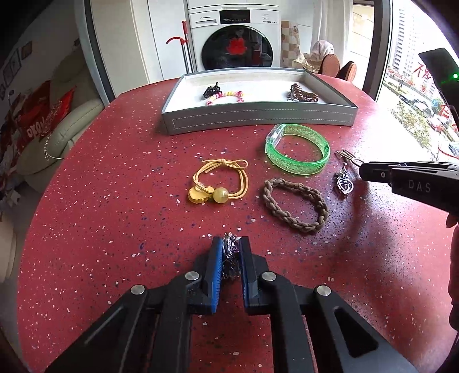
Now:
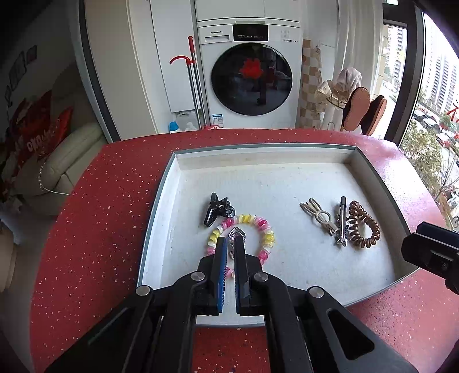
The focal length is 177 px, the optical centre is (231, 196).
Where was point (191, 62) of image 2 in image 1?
[185, 41]
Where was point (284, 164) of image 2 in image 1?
[255, 80]
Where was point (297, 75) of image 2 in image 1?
[278, 51]
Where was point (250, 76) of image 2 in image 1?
[235, 53]
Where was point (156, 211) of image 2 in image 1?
[176, 90]
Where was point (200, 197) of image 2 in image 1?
[201, 92]
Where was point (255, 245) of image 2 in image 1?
[235, 100]
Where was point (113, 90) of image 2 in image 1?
[116, 68]
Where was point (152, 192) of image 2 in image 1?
[167, 98]
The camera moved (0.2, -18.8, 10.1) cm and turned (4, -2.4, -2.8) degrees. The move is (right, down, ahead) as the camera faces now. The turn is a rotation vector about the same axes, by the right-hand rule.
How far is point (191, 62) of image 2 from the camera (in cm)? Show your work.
Same point in image 1: (185, 41)
Lens distortion: too large to triangulate
Estimated depth ≈ 65.6 cm
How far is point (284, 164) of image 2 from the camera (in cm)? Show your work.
Same point in image 1: (255, 80)
Lens distortion: too large to triangulate
Estimated depth ≈ 25.2 cm
